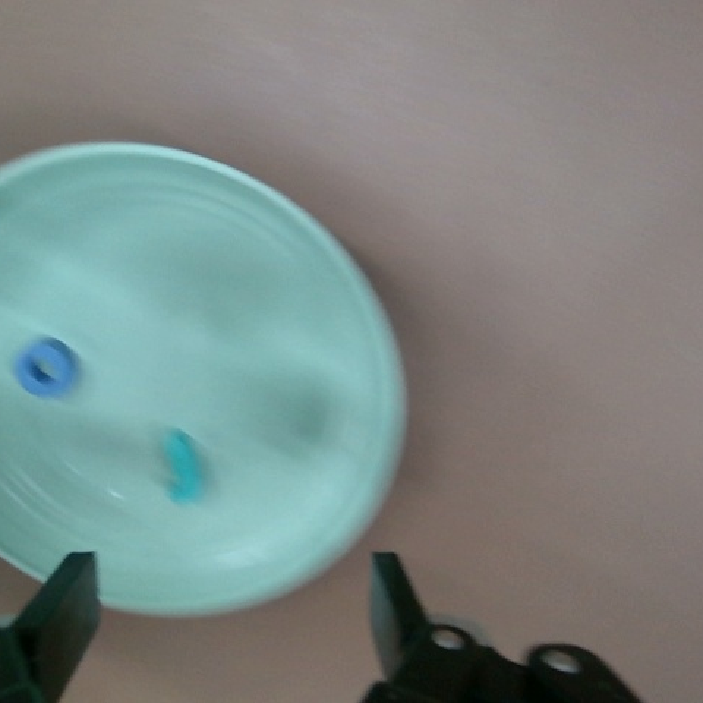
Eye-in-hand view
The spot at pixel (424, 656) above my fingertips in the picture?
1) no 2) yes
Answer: 1
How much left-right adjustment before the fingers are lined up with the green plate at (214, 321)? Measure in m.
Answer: left: 0.012 m
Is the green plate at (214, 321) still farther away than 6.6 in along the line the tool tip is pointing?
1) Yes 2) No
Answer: 2
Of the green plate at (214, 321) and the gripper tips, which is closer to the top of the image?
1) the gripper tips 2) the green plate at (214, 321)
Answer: 2
